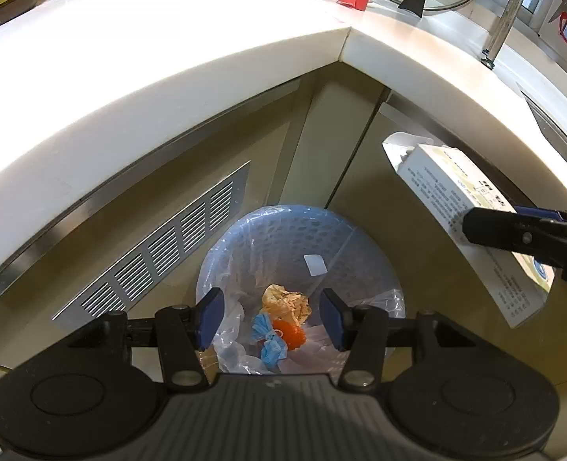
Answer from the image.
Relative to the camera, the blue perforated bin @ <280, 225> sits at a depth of forty centimetres.
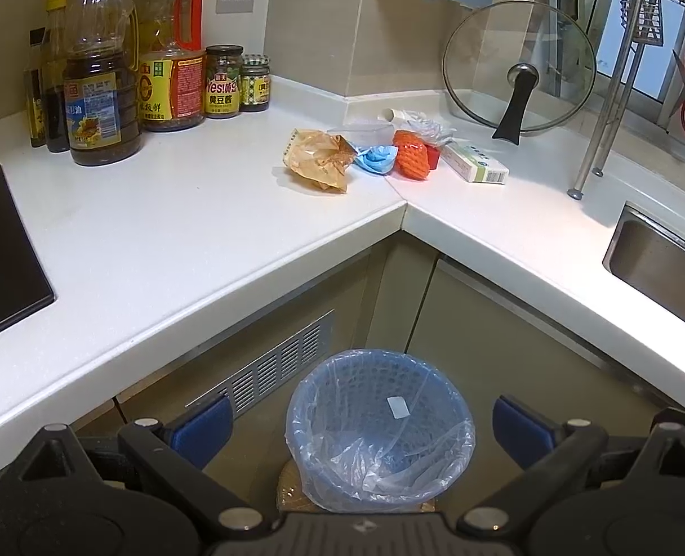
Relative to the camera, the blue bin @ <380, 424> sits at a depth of sixty-seven centimetres.
